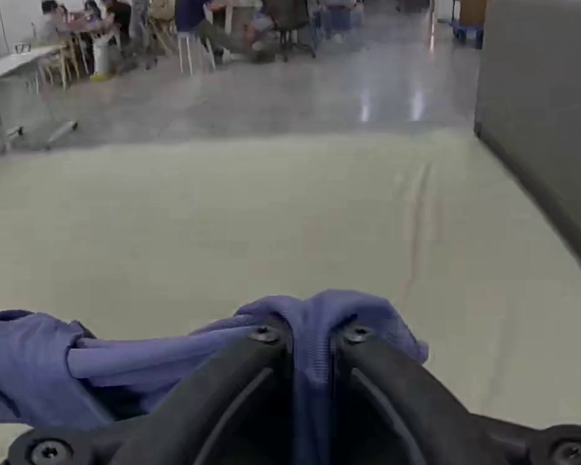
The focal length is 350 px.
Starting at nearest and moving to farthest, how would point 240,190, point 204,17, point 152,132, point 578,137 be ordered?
point 578,137 < point 240,190 < point 152,132 < point 204,17

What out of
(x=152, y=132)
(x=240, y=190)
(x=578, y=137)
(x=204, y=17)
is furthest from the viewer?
(x=204, y=17)

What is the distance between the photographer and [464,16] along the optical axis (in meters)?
3.898

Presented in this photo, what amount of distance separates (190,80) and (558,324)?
379.1 cm

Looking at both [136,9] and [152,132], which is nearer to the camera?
[152,132]

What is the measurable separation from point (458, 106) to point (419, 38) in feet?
10.037

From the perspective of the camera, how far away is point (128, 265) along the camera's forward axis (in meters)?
0.701

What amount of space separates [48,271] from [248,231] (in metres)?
0.478

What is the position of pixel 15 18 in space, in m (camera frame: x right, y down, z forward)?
(-6.243, -4.267, 5.144)

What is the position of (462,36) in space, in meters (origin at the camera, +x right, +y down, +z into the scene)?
(2.606, -2.857, 4.264)

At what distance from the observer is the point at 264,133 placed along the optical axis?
2.267 meters

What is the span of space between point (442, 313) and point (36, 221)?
3.332ft

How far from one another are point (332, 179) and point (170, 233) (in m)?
0.424

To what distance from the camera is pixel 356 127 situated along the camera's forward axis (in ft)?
7.470

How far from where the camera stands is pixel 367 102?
2.604m

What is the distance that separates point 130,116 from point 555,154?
117.85 inches

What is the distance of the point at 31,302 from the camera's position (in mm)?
616

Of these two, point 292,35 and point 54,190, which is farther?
point 292,35

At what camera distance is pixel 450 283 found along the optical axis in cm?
59.8

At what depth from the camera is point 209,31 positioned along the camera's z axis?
3327 millimetres

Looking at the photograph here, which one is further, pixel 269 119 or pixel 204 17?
pixel 204 17

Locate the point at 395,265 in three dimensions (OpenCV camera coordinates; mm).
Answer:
(198, 67, 651)

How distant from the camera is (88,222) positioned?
2.691ft
